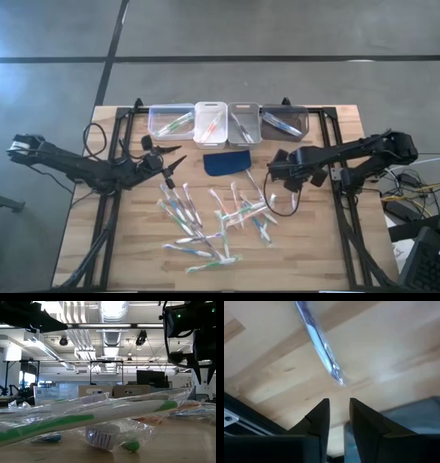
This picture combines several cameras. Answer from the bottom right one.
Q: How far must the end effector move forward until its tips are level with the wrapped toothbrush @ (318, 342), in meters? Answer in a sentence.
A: Only counting the approach direction, the wrapped toothbrush @ (318, 342) is forward of the fingertip plane by 0.06 m.
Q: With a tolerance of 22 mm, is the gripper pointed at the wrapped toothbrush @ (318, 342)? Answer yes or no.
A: no
